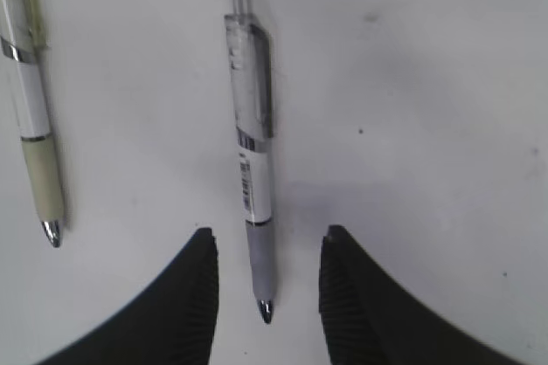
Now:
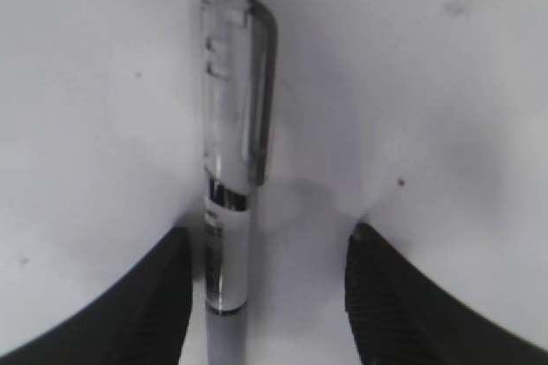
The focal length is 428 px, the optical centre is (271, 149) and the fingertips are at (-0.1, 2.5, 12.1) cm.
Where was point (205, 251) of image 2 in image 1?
[241, 183]
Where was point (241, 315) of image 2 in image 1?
[268, 228]
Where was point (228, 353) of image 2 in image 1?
[263, 256]
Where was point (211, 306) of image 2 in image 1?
[248, 220]
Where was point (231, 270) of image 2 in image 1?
[257, 193]
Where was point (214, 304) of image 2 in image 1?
[249, 218]
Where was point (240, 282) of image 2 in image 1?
[264, 203]
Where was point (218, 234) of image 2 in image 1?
[248, 168]
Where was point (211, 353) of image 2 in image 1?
[251, 258]
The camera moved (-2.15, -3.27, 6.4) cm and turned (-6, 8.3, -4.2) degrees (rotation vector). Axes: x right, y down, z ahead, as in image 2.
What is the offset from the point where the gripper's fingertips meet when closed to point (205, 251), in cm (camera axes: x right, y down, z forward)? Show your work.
In image 1: (241, 183)
Lens distortion: small
Corrected for the turn = (241, 183) rotated by (6, -8.3, 4.2) degrees = (177, 134)
Parallax in y = 134 - 251 = -117 px
Pixels from centre = 134 - 149 = -15 px
Depth = (focal length * move down - pixels from centre * move ahead) / parallax = (428 * (-3.27) - (-15) * 6.4) / (-117) = (-1399.56 - (-96)) / (-117) = -1303.56 / (-117) = 11.1 cm
Right of the camera = (x - centre x) * depth / focal length = (205 - 271) * 11.1 / 428 = -1.7 cm
Down from the camera = (y - centre y) * depth / focal length = (251 - 149) * 11.1 / 428 = 2.6 cm
From the fingertips = (right, down, depth) - fingertips = (-1.7, 2.6, 11.1) - (-0.1, 2.5, 12.1) = (-1.6, 0.1, -1.0) cm
Would the fingertips close on that exact spot? yes
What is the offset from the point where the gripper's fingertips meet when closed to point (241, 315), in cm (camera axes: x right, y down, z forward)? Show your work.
In image 1: (268, 228)
Lens distortion: small
Corrected for the turn = (268, 228) rotated by (6, -8.3, 4.2) degrees = (202, 180)
Parallax in y = 180 - 315 = -135 px
Pixels from centre = 180 - 149 = 31 px
Depth = (focal length * move down - pixels from centre * move ahead) / parallax = (428 * (-3.27) - 31 * 6.4) / (-135) = (-1399.56 - 198.4) / (-135) = -1597.96 / (-135) = 11.8 cm
Right of the camera = (x - centre x) * depth / focal length = (241 - 271) * 11.8 / 428 = -0.8 cm
Down from the camera = (y - centre y) * depth / focal length = (315 - 149) * 11.8 / 428 = 4.6 cm
From the fingertips = (right, down, depth) - fingertips = (-0.8, 4.6, 11.8) - (-0.1, 2.5, 12.1) = (-0.7, 2.1, -0.3) cm
Would the fingertips close on that exact spot? maybe
